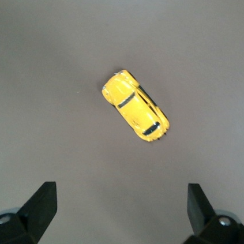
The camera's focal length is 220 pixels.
Input: distance left right from fingers to the car at (x=135, y=107)?
Output: right 0.008 m
Input: Project the fingertip-to-car at (x=135, y=107) vector onto the approach axis: how long is it?
Output: about 0.124 m
Input: Do the fingers need to come up or go down in the wrist cam's view to aim at the car at (x=135, y=107)?
Output: up
